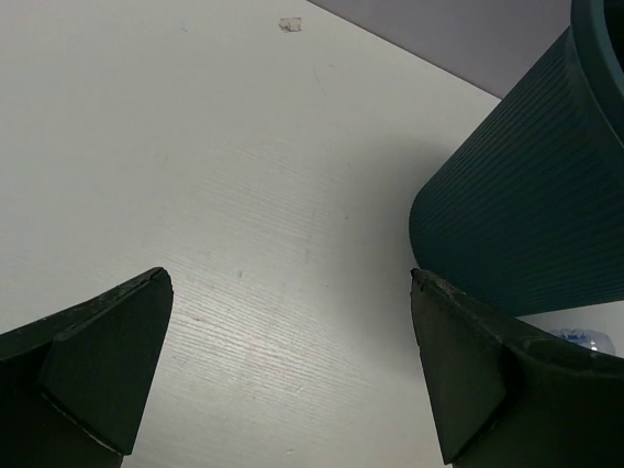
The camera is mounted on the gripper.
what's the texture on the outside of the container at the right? Fine parallel ridges
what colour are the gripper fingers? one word Black
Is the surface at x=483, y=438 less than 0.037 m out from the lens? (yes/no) no
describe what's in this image A gripper's two dark fingers are over a pale, lightly marked surface, with a dark green ribbed container at the right and a clear plastic item partly hidden below it.
